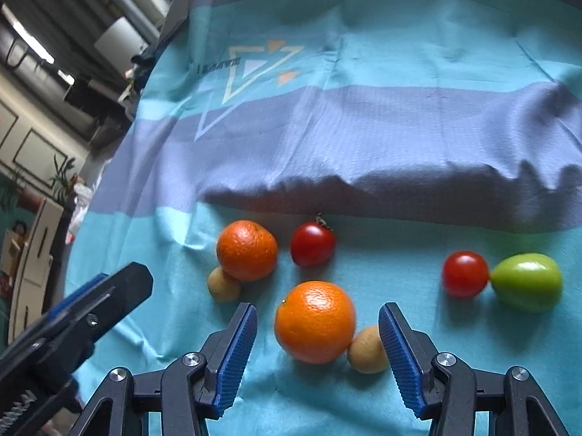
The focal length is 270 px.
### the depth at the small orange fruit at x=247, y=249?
6.4in from the camera.

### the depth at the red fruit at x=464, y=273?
4.9in from the camera.

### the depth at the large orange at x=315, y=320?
4.8in from the camera.

